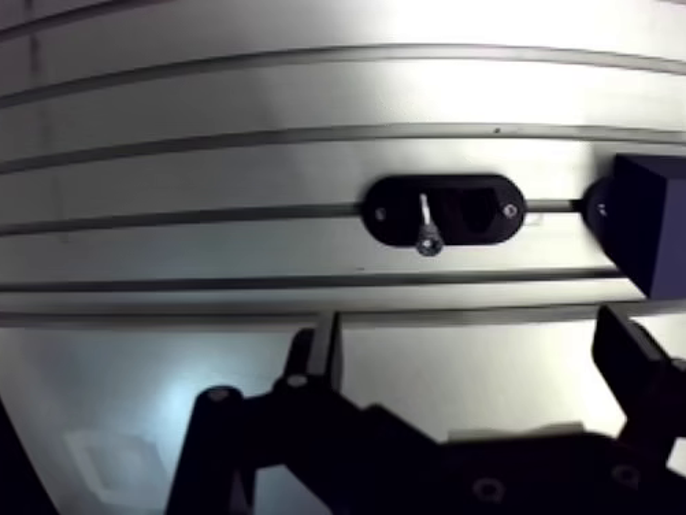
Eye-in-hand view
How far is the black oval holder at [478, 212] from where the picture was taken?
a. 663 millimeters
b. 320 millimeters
b
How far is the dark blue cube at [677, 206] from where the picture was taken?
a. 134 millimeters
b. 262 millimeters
b
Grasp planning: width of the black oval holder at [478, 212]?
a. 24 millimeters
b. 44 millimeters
b
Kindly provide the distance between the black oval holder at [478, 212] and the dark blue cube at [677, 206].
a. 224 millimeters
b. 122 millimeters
b
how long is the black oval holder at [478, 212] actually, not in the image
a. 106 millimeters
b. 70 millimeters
a
